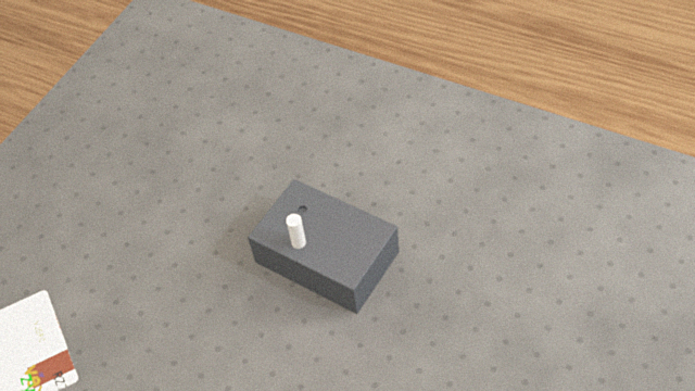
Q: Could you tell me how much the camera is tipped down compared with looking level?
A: 54°
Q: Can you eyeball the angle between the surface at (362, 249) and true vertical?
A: 90°
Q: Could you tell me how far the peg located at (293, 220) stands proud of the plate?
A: 1.1 inches
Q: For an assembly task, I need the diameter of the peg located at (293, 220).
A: 0.4 inches
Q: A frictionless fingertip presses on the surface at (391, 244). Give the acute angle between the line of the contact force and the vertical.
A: 89°
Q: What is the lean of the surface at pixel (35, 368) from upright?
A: 90°
